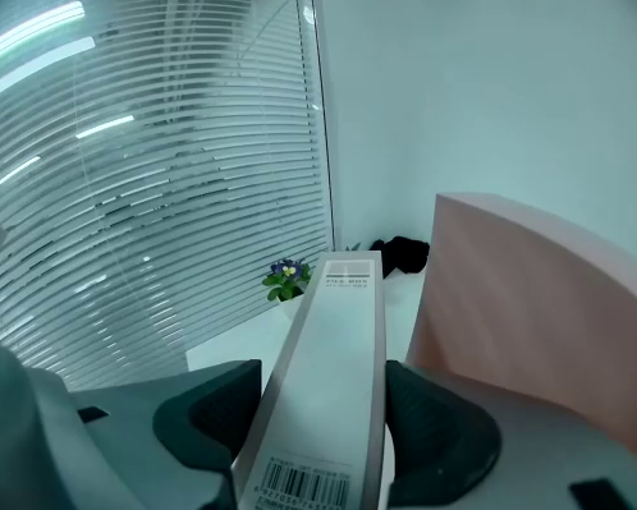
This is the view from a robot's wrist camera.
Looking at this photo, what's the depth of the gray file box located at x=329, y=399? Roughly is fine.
7 centimeters.

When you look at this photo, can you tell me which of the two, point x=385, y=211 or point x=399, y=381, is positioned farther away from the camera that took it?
Point x=385, y=211.

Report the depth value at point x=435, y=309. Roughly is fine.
13 centimeters.

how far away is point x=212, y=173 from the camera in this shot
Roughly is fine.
38 centimeters.

